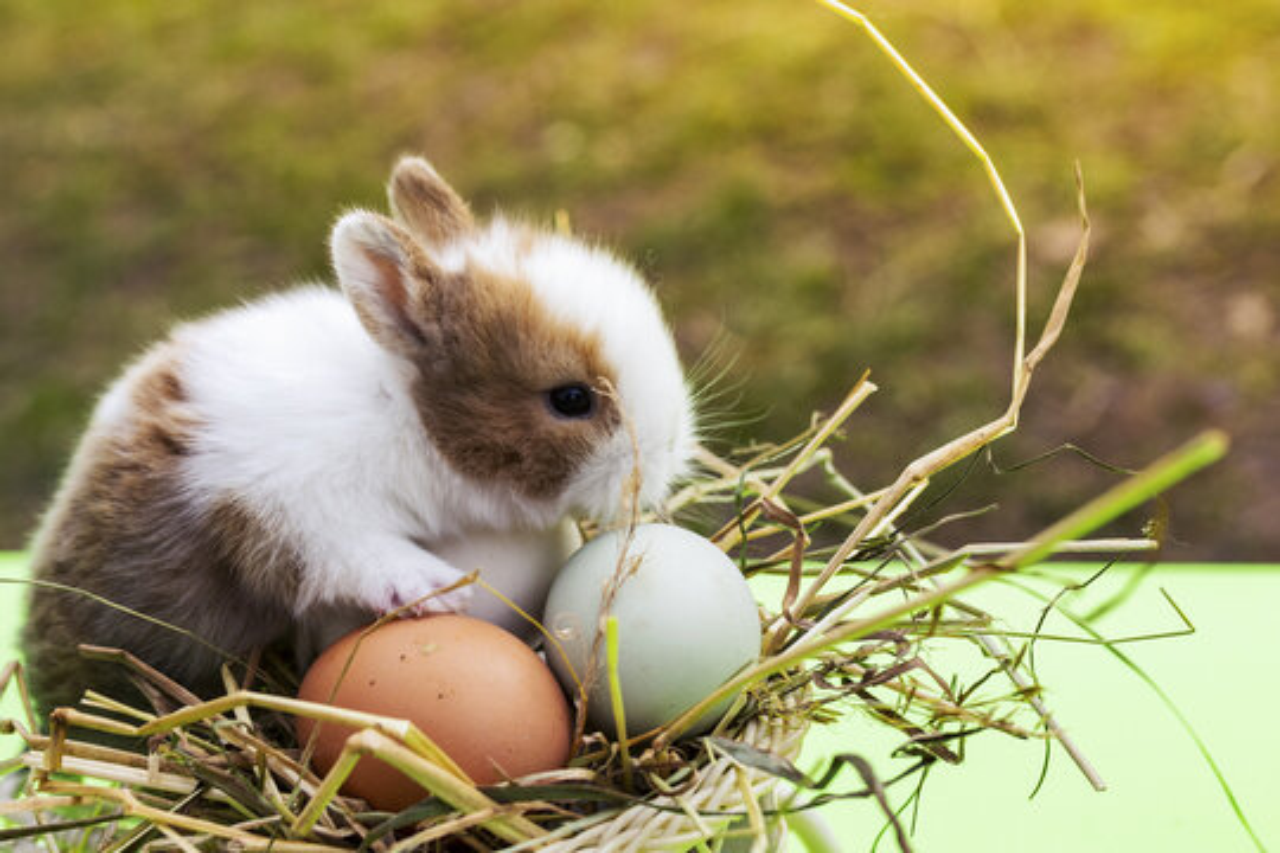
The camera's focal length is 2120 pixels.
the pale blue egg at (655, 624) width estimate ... 44 millimetres
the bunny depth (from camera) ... 456 millimetres
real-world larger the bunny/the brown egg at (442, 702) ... The bunny
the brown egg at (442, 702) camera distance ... 420 millimetres
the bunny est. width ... 76 millimetres
